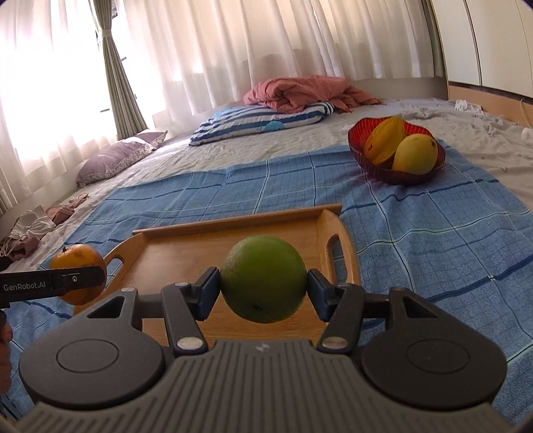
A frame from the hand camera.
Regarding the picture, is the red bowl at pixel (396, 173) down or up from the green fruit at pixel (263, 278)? up
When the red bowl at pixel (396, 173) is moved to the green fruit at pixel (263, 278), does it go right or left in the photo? left
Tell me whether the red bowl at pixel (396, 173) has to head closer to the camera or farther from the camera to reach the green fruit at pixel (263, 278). closer
